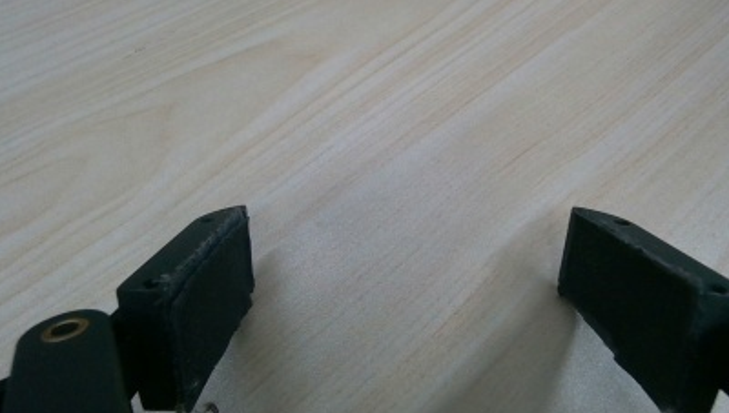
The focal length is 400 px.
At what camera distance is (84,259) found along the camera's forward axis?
108 mm

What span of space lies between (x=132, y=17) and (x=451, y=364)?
172 mm

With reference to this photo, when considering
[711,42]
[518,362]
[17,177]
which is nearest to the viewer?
[518,362]

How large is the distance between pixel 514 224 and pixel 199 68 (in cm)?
12.0

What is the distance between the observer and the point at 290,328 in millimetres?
99

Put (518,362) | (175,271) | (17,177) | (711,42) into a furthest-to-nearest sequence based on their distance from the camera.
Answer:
(711,42), (17,177), (518,362), (175,271)

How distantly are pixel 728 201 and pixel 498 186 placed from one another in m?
0.07

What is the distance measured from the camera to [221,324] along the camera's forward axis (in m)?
0.07

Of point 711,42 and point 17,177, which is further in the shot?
point 711,42

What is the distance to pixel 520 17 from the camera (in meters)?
0.15

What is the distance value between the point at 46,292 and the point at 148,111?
63mm

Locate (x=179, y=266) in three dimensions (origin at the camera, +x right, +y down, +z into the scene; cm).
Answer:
(-3.0, 1.0, 6.4)

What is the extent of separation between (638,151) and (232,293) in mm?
127

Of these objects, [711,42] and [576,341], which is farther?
[711,42]

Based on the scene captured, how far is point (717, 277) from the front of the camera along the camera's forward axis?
6.0cm

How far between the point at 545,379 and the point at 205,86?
137 millimetres

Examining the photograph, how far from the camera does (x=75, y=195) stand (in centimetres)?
11.7

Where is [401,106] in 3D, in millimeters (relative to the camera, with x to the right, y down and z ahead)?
(13, -34, 133)

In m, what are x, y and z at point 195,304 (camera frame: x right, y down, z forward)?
(-0.028, 0.016, 0.065)

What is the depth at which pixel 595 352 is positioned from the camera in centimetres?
9.5

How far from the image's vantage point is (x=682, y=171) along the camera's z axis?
0.12 m

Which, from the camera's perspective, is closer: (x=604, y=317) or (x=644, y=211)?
(x=604, y=317)

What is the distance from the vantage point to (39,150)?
0.12m
